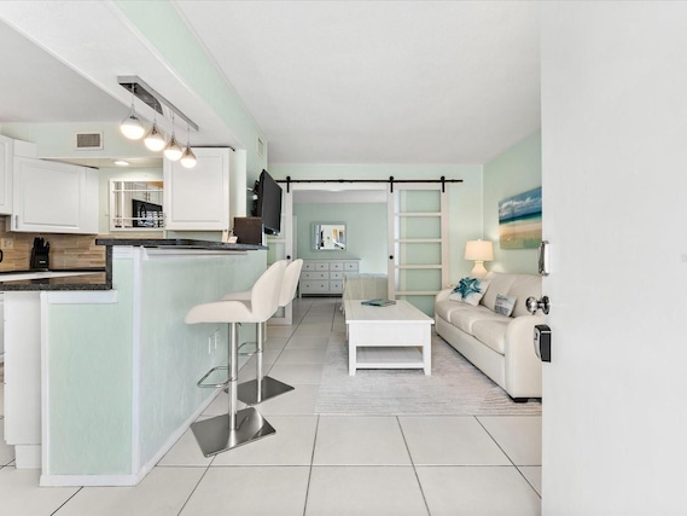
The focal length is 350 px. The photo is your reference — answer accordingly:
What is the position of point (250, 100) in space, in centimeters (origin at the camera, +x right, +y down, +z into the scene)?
(-86, -145, 320)

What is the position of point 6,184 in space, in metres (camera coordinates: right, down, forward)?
(-3.38, -0.74, 3.45)

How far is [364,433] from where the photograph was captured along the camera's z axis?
6.75 feet

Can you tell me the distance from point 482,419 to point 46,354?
2411 mm

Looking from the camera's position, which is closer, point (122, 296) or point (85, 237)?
point (122, 296)

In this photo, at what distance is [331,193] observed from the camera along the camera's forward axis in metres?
8.22

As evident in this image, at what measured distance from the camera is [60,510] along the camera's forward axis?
4.67ft

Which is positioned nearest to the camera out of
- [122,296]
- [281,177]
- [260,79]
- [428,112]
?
[122,296]

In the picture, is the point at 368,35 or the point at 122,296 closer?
the point at 122,296

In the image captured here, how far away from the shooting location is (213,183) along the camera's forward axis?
3.39 m

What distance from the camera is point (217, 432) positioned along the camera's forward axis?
2.03 meters

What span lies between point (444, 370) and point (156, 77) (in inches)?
124

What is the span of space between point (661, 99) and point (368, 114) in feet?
9.99

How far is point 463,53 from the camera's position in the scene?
2.45 meters

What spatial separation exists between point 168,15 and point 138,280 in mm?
1496

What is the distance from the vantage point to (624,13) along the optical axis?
794mm

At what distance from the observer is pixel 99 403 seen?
1.58 metres

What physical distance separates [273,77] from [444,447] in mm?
2865

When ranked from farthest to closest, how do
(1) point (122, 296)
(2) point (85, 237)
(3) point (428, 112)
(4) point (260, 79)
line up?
1. (2) point (85, 237)
2. (3) point (428, 112)
3. (4) point (260, 79)
4. (1) point (122, 296)

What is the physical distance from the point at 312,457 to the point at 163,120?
2.71 meters

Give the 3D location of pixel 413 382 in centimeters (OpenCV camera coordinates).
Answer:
(58, 103, 286)

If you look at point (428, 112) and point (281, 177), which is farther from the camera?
point (281, 177)

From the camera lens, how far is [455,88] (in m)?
2.98
